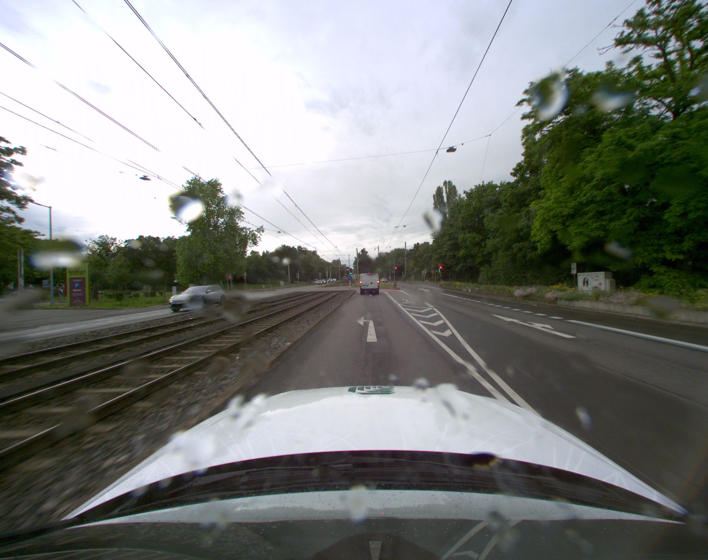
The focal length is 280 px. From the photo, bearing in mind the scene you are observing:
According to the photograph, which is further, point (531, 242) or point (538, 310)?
point (531, 242)

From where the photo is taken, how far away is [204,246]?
37.5 meters

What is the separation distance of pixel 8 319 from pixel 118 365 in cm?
1934

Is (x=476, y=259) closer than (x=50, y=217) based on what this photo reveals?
No

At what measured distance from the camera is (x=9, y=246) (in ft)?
51.1

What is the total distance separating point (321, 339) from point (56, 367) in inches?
216

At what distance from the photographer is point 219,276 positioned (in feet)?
131

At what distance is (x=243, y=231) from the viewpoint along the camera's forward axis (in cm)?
4040

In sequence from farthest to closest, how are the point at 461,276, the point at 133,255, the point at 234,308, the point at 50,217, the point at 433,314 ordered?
the point at 133,255, the point at 461,276, the point at 50,217, the point at 234,308, the point at 433,314

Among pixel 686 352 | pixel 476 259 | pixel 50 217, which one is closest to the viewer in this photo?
pixel 686 352

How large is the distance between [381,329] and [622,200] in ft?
44.1

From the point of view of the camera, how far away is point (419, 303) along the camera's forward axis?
17.4m

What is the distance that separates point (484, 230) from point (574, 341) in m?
30.3

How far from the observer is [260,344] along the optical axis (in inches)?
303

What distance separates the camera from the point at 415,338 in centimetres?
726

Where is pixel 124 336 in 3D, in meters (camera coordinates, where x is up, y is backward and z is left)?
(-1.86, -9.79, 7.67)

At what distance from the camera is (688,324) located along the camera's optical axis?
7638 millimetres

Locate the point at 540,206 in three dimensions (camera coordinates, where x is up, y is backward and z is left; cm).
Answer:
(417, -1575, -1085)

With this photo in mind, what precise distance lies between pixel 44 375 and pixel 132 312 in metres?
18.4

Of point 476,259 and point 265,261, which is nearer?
point 476,259

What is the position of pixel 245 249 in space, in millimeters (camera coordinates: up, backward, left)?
(4459, -42316, 15934)

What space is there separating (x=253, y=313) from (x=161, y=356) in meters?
9.46

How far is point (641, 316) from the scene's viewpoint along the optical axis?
9045mm
